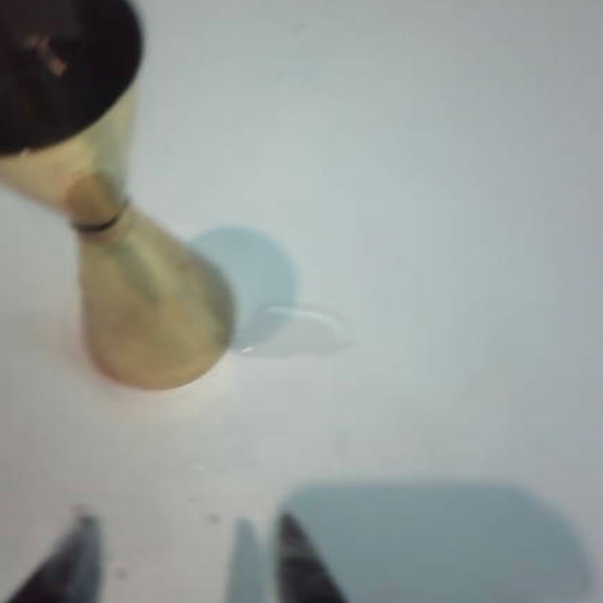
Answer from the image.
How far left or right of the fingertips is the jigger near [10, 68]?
left: 1.4 inches

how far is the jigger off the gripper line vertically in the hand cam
up: 2.1 inches

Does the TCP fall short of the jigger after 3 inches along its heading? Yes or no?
no

